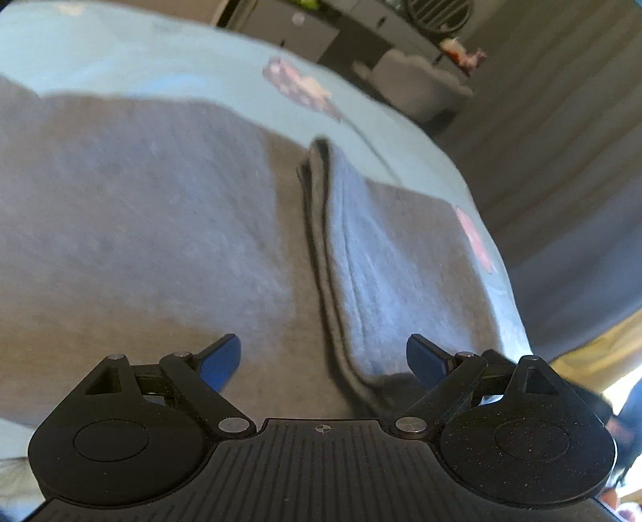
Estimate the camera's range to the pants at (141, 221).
15 centimeters
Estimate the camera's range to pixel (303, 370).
17 centimeters
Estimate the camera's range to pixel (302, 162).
25 centimeters
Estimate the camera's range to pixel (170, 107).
18 centimeters
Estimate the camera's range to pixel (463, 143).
132 centimeters
